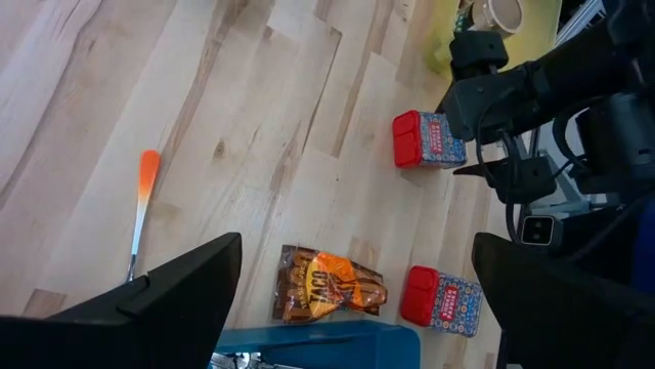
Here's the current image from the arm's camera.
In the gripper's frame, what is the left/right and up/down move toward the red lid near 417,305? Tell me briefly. About 8.9 centimeters to the right and 20.4 centimeters down.
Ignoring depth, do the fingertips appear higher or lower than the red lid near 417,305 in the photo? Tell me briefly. In the photo, the fingertips appear higher than the red lid near 417,305.
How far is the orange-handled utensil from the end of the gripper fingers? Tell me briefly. About 26.7 centimeters from the orange-handled utensil.
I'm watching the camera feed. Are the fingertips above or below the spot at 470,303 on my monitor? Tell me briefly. In the 2D image, the fingertips are above the spot at 470,303.
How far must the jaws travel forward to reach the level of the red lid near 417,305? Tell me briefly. About 21.7 centimeters.
